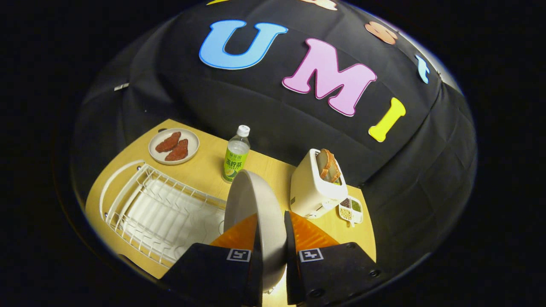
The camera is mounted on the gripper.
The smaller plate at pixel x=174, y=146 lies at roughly three hundred eighty-four millimetres from the camera.
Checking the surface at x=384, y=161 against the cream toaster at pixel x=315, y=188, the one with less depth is the cream toaster at pixel x=315, y=188.
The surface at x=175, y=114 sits five hundred millimetres from the camera.
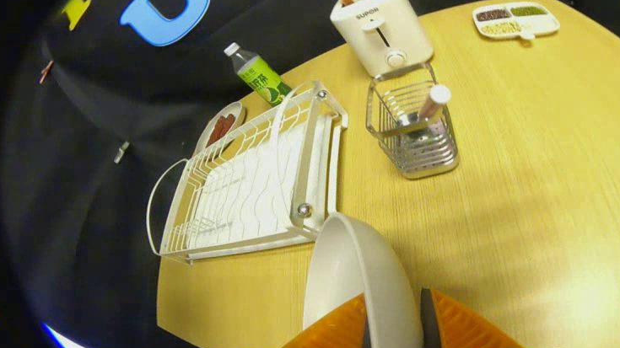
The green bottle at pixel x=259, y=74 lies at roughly five hundred one millimetres from the camera.
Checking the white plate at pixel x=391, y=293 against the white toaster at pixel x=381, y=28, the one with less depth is the white plate.
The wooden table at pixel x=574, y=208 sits one hundred forty-eight millimetres from the camera.
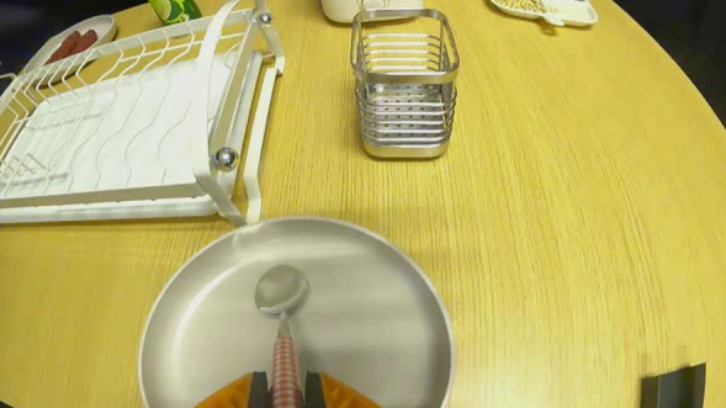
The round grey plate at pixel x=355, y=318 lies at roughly two hundred thirty-two millimetres from the camera.
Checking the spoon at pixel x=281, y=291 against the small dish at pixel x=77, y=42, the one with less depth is the spoon.
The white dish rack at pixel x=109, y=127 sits three hundred sixty-five millimetres from the camera.
